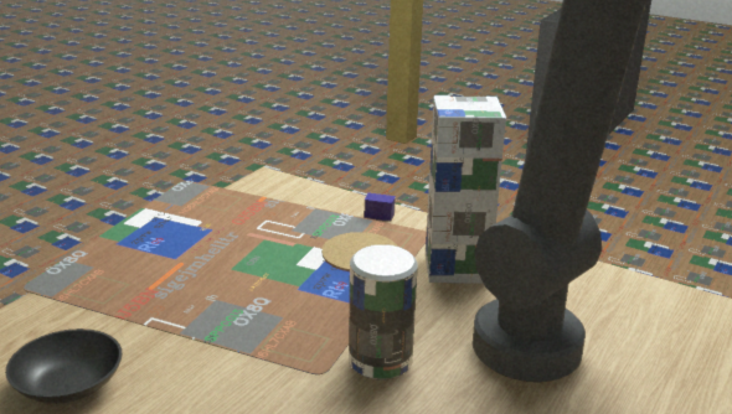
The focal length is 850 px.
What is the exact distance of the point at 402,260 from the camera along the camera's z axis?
823 mm

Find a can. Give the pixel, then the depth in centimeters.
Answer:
(381, 311), 81.2 centimeters

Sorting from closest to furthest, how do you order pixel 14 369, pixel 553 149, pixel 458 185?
pixel 553 149 < pixel 14 369 < pixel 458 185

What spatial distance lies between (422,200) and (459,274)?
166.5cm

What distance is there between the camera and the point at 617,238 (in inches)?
97.39

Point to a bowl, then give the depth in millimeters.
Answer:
(63, 365), 856 millimeters

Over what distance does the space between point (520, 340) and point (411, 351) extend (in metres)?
0.111

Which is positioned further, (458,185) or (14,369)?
(458,185)

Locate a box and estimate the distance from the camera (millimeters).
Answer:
[462,184], 964 millimeters

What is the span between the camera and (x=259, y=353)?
0.885m

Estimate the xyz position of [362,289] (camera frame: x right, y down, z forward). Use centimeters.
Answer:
(-0.3, 7.8, 80.9)

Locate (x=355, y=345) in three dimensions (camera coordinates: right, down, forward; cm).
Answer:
(-1.0, 13.7, 84.5)

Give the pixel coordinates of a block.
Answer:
(379, 207)

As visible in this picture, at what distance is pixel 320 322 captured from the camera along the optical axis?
0.938m

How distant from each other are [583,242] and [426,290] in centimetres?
23.7

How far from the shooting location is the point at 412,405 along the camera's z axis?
2.686 ft

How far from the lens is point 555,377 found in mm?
852

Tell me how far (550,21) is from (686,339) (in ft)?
6.608

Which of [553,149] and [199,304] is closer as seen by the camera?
[553,149]

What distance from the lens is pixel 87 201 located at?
2.619 m

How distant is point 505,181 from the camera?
2818 mm
